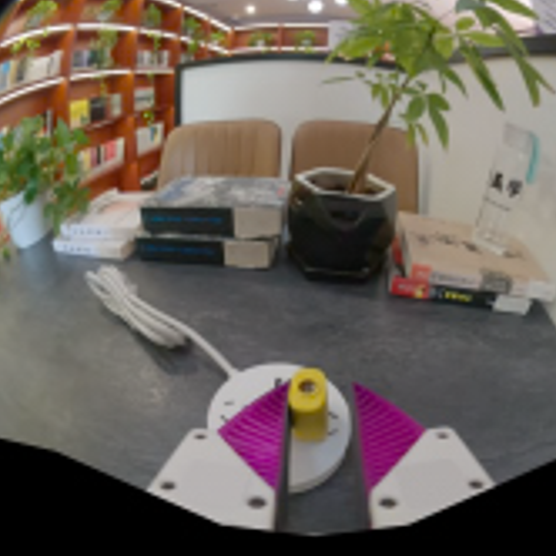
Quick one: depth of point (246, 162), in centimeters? Roughly 83.1 cm.
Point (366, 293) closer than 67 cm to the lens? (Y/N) Y
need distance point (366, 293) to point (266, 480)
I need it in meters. About 0.294 m, straight-line.
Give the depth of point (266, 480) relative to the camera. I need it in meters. 0.077 m or so.
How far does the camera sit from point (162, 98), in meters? That's 2.566 m.
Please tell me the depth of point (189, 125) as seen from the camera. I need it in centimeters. Roughly 82.2 cm.
